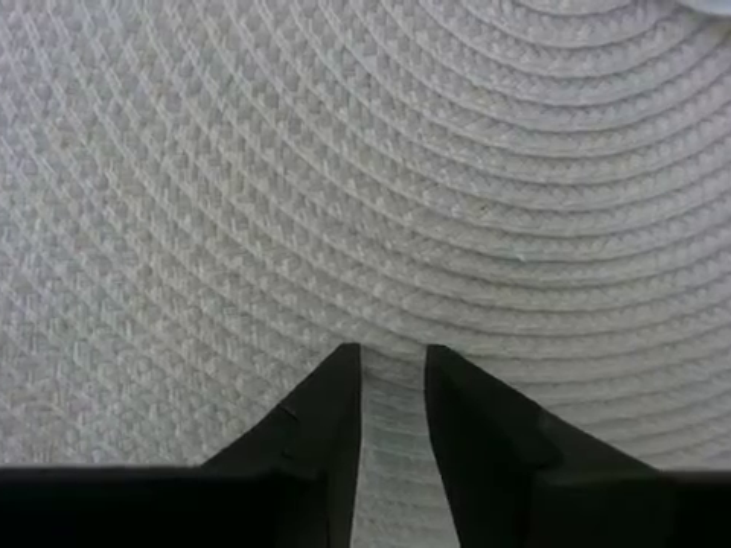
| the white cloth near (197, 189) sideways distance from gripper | 0.04m to the left |
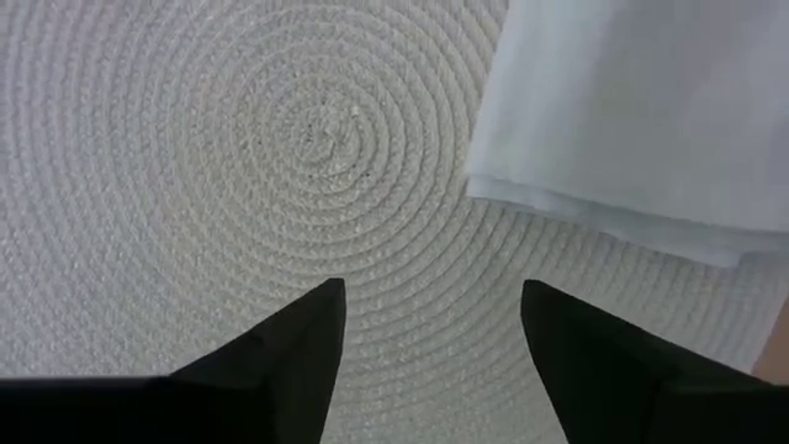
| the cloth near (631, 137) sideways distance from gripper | 0.08m to the right |
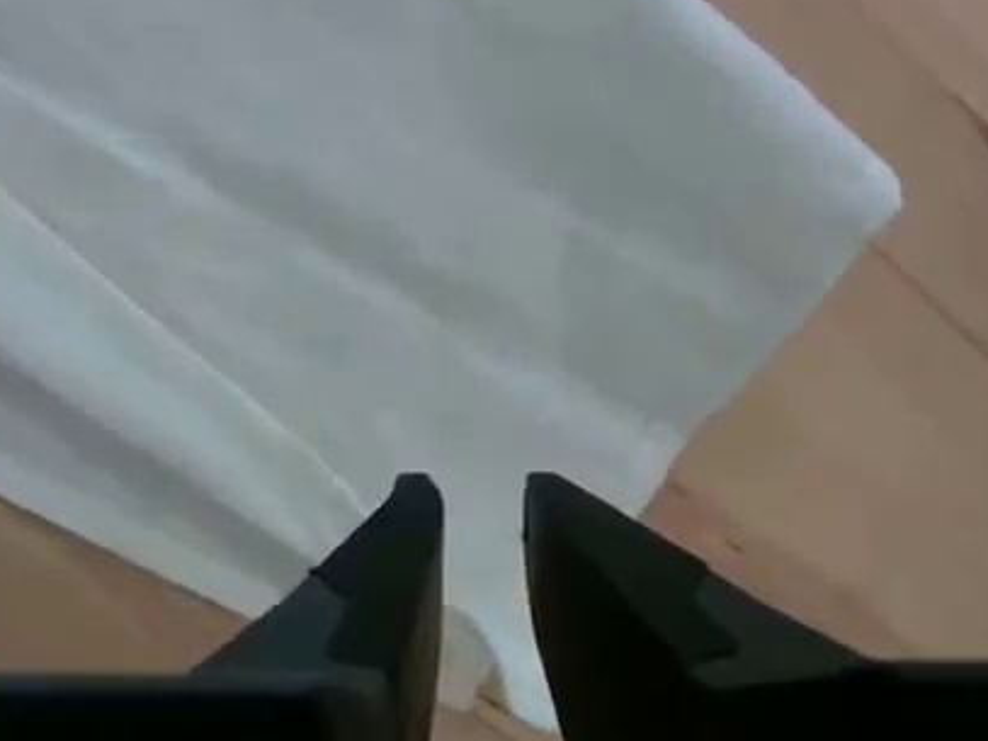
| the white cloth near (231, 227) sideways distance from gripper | 0.07m to the left |
